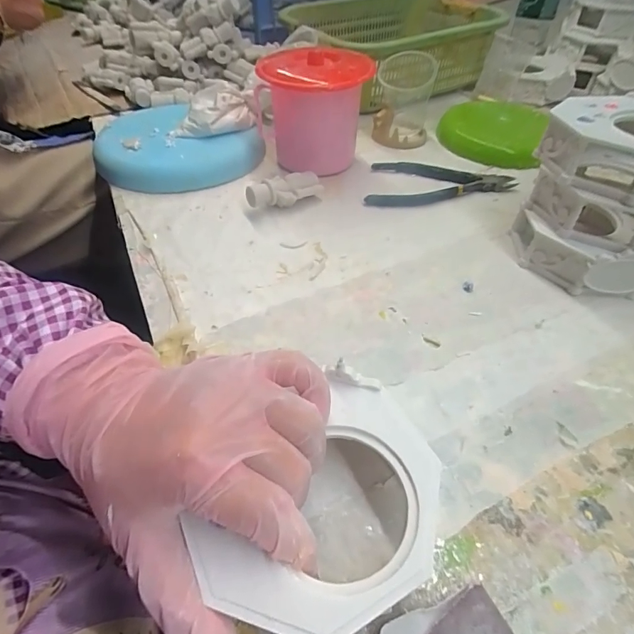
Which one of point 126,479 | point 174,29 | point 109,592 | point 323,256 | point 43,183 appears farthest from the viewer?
point 174,29

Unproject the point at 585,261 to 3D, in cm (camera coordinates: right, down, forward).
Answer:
(20.5, -4.3, 30.5)

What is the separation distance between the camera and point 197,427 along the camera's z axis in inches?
6.38

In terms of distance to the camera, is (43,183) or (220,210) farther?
(43,183)

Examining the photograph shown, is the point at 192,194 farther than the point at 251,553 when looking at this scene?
Yes

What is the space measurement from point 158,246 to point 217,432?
0.774 feet

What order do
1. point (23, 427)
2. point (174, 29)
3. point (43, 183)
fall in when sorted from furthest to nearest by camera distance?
point (174, 29) → point (43, 183) → point (23, 427)

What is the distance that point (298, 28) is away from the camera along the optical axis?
0.48 metres

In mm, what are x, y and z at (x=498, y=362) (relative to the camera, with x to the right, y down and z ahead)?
(125, 31, 277)

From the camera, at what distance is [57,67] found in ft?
2.06

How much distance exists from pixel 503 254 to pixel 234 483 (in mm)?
307

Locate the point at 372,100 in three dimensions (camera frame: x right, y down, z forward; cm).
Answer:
(7.5, -28.9, 53.6)

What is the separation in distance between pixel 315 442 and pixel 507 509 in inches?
4.56

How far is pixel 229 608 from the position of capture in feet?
0.51

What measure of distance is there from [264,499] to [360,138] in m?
0.45

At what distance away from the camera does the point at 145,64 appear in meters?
0.55

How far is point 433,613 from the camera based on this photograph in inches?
7.05

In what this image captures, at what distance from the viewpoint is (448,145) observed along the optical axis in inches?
18.74

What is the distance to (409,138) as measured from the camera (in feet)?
1.62

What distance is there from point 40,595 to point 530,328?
0.35 metres

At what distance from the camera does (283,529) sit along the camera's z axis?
160 mm

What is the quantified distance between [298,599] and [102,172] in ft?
1.41

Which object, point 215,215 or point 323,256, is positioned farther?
point 215,215
